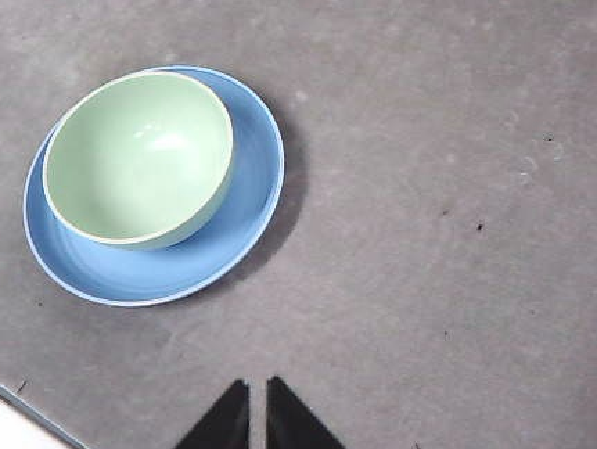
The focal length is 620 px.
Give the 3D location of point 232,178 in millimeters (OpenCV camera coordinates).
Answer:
(-45, -31, 419)

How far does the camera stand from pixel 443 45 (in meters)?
0.494

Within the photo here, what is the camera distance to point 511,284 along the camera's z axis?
40.5 cm

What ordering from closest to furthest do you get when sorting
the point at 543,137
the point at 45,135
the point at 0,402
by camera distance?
the point at 0,402 < the point at 543,137 < the point at 45,135

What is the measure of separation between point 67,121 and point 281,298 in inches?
7.90

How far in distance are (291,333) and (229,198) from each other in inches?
4.32

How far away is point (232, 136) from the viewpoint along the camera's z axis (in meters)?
0.413

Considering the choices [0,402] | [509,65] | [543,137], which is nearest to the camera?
[0,402]

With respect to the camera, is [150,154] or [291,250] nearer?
[291,250]

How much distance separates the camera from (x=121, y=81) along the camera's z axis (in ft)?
1.468

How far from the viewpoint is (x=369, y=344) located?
40.0cm

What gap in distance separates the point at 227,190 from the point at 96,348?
14.6cm

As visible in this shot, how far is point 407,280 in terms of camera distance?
0.415 metres

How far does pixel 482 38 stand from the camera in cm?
49.1

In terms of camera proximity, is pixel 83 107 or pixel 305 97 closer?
pixel 83 107

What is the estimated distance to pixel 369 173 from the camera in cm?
45.4

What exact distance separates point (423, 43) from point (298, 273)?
0.209 metres

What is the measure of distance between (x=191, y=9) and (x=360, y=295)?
0.995 feet

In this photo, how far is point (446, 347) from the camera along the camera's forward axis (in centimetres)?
39.3

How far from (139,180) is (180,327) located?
0.122 meters

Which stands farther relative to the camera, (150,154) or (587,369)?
(150,154)

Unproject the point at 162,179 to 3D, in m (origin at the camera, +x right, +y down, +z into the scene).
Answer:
(-0.103, -0.034, 0.469)

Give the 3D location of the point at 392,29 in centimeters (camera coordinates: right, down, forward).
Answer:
(7.4, -15.3, 50.8)
